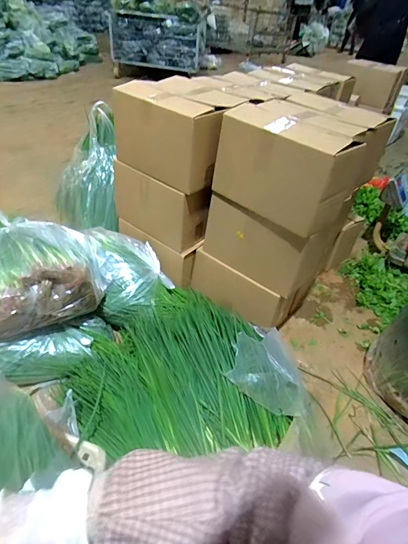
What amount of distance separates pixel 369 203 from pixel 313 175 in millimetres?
1410

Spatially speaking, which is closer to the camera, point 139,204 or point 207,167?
point 207,167

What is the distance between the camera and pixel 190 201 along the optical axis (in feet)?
3.663

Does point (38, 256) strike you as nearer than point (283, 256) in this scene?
Yes

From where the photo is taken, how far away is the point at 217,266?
122.9cm

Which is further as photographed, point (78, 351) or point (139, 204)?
point (139, 204)

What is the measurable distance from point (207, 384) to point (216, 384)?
0.021m

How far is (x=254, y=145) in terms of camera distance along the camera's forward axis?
92.6cm

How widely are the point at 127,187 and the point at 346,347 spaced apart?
3.155ft

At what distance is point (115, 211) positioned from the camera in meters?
1.365

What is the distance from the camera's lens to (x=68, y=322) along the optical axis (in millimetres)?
1055

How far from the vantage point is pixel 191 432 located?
0.739 m

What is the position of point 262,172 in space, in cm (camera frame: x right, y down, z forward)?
(15.9, -27.2, 95.7)

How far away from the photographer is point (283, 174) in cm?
91.2

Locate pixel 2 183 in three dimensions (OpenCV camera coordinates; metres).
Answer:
(-1.146, -0.500, 1.992)

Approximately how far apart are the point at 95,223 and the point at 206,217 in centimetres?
48.1

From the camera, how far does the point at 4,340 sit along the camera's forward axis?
954mm

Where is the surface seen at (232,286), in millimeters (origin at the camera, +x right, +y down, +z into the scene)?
(101, 49, 1230)

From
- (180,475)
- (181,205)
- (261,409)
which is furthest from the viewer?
(181,205)

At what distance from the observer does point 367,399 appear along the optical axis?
1.101 m

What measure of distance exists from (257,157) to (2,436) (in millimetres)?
820

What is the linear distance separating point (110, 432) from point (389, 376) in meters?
0.806

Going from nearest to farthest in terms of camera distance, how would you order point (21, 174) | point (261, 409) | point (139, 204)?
1. point (261, 409)
2. point (139, 204)
3. point (21, 174)
